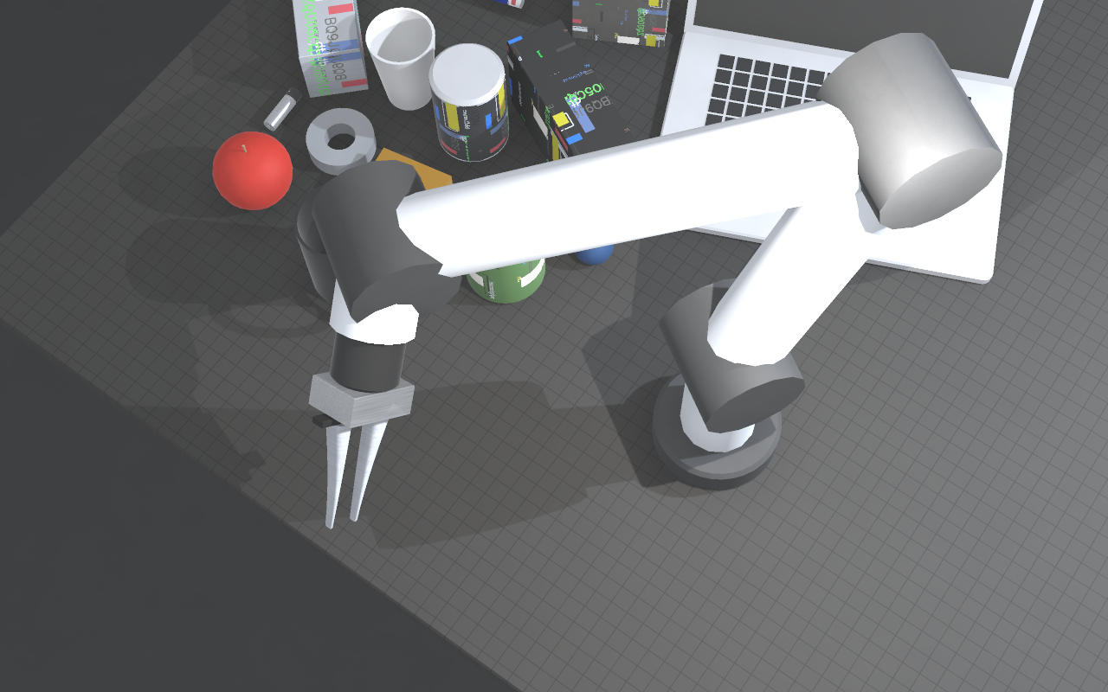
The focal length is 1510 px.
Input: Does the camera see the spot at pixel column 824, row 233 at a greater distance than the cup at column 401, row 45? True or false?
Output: false
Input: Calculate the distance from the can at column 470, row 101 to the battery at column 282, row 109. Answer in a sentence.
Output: Measured in 3D, the distance from the can at column 470, row 101 to the battery at column 282, row 109 is 23 centimeters.
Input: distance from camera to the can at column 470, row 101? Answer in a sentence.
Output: Measured from the camera, the can at column 470, row 101 is 146 centimeters away.
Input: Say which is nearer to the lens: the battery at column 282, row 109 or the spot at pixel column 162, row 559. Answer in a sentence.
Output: Of the battery at column 282, row 109 and the spot at pixel column 162, row 559, the camera is closer to the battery at column 282, row 109.
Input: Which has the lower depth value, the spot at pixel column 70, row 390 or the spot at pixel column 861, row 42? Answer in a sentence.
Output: The nearer to the camera, of the spot at pixel column 70, row 390 and the spot at pixel column 861, row 42, is the spot at pixel column 861, row 42.
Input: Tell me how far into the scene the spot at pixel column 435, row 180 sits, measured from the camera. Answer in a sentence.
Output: The distance between the camera and the spot at pixel column 435, row 180 comes out to 150 centimeters.
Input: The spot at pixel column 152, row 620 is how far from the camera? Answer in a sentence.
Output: The spot at pixel column 152, row 620 sits 226 centimeters from the camera.
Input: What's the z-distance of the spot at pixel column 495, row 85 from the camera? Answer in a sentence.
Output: The spot at pixel column 495, row 85 has a depth from the camera of 146 centimeters.
